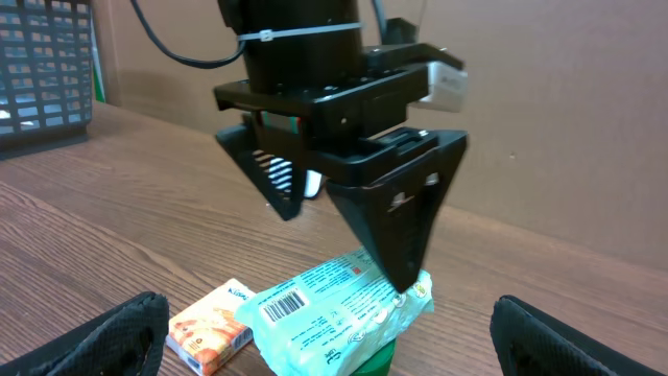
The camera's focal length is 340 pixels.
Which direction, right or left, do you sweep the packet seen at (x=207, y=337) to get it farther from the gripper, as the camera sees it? Left.
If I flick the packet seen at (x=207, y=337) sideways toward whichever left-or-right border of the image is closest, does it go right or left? Left.
